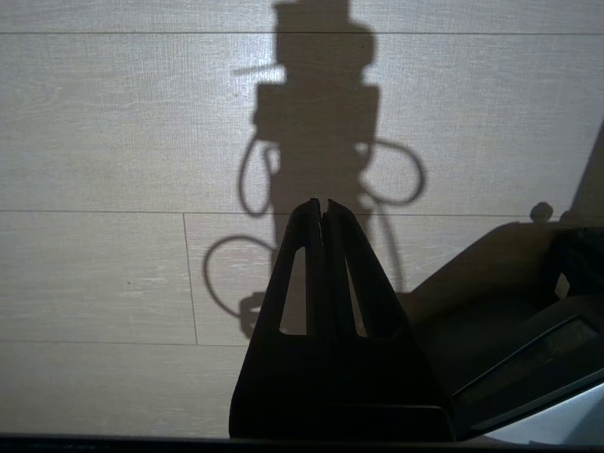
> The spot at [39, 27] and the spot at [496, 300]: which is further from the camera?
Probably the spot at [496, 300].
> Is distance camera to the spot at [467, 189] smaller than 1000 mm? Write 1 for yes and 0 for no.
1
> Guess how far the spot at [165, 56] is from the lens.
Looks like 417 mm.
